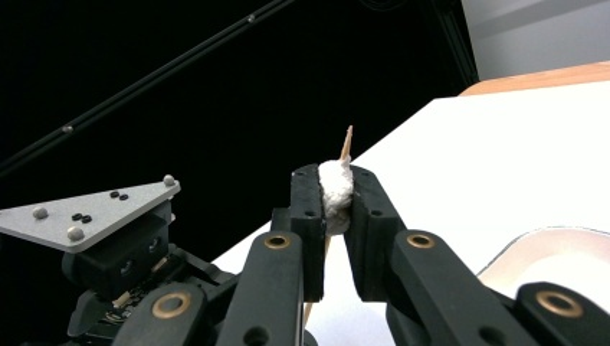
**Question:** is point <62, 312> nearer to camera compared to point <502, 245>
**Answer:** no

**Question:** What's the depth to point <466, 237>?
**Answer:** 249 mm

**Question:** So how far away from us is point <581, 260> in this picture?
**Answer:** 181 mm

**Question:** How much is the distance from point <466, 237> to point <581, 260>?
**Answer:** 75 mm

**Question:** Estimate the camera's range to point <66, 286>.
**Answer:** 1048 mm

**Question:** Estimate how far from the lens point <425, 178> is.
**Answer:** 363 mm

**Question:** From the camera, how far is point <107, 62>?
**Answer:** 966 mm

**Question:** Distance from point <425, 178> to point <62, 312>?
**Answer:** 1276 mm

